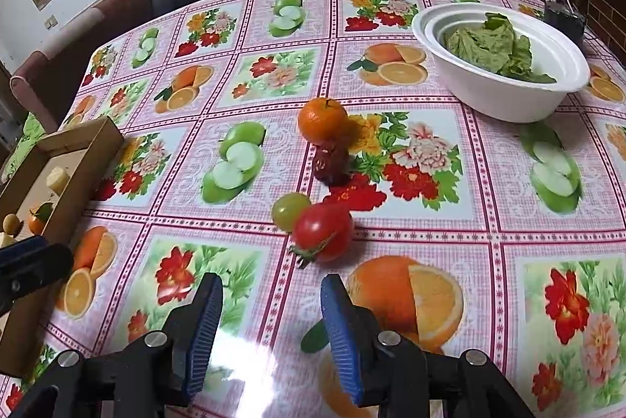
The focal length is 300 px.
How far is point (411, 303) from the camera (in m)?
0.14
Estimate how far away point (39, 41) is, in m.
1.86
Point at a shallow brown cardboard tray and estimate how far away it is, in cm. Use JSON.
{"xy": [98, 140], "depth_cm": 29.4}
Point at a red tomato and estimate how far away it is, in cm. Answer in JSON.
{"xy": [323, 228], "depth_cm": 15.3}
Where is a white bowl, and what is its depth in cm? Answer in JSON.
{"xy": [503, 98], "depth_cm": 14.5}
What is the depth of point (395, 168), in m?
0.19
